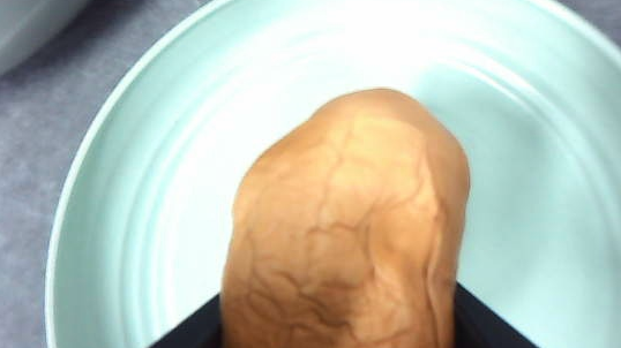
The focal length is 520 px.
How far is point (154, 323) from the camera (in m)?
0.19
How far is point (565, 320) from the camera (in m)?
0.16
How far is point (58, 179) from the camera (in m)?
0.21
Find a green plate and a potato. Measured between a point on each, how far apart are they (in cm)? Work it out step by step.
Green plate: pixel (578, 246), depth ~ 15.8 cm
Potato: pixel (338, 290), depth ~ 8.9 cm
Offset in the image plane ~ 7.2 cm
Depth offset = 15.8 - 8.9 = 6.9 cm
Distance = sqrt(offset in the image plane**2 + depth offset**2) = sqrt(7.2**2 + 6.9**2) = 10.0 cm
